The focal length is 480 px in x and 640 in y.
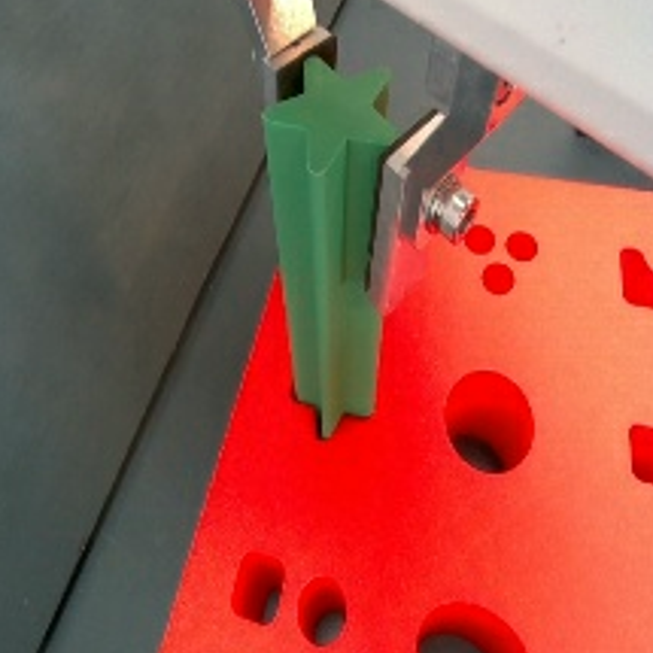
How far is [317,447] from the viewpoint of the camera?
200 millimetres

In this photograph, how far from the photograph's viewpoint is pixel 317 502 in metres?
0.190

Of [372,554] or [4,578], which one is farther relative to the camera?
[4,578]

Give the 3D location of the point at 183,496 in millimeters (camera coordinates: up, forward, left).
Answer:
(-67, 248, 75)

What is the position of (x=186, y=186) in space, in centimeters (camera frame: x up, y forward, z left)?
(6.7, 30.3, 9.0)

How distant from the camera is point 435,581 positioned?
0.564 feet

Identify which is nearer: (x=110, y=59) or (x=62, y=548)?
(x=62, y=548)

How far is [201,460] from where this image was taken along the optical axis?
25.6cm

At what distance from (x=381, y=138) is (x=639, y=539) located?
13.9 cm

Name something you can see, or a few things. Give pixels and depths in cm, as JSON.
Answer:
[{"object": "red board", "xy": [539, 590], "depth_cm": 16.1}]

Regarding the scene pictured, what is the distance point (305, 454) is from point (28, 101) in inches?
8.12

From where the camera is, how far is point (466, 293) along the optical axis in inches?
8.80

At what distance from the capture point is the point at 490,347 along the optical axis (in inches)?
8.20

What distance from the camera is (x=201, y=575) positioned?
181 mm

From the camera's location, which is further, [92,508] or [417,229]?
[92,508]

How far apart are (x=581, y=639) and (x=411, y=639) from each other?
0.178 feet

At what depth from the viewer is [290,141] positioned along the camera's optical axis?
0.119 metres
